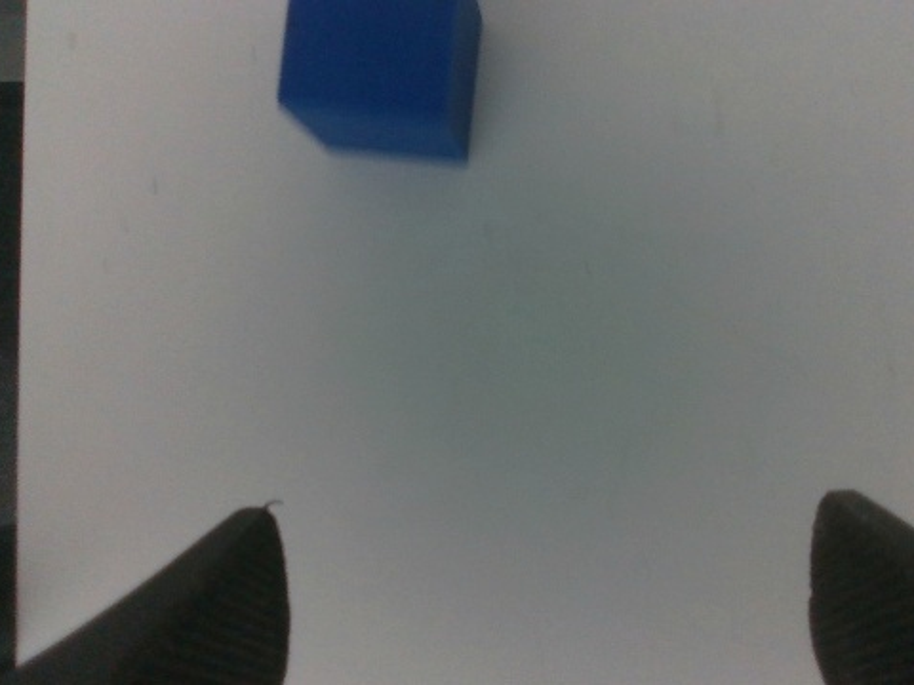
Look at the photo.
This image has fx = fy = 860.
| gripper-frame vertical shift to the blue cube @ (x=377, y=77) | Up by 5.0 cm. |
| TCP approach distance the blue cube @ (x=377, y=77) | 15.8 cm. |
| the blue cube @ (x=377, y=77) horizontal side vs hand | Left. |
